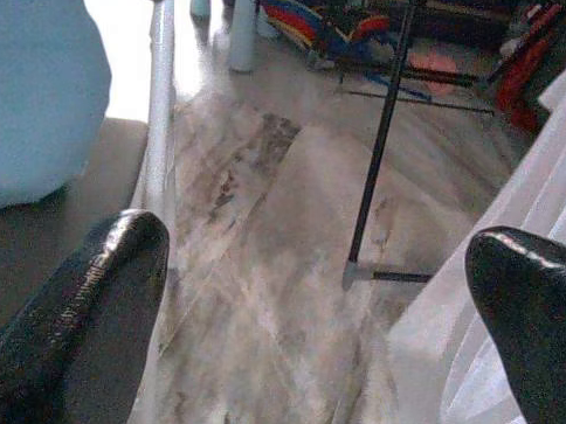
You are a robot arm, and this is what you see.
Input: Given 40 cm, is the point at column 387, row 356 nearer the camera than that?
Output: No.
Input: Q: distance between the point at column 330, row 195 and the point at column 165, row 384, in cm?
Output: 51.7 cm.
Input: Please tell me the depth of the point at column 349, row 252 as seen from the camera. I need it in cm.
Output: 94.9 cm.
Input: Check if the point at column 330, row 195 is closer to camera than the point at column 409, row 275.
Output: No.
Input: Depth reading at the point at column 89, row 80, in cm?
Output: 39.9 cm.
Input: checking depth order, the point at column 165, row 384 or the point at column 2, row 405 nearer the camera?
Output: The point at column 2, row 405.
Input: Find the real distance, not the image one, between the point at column 89, row 80 and the point at column 2, row 405. I need it in cm.
Output: 39.1 cm.
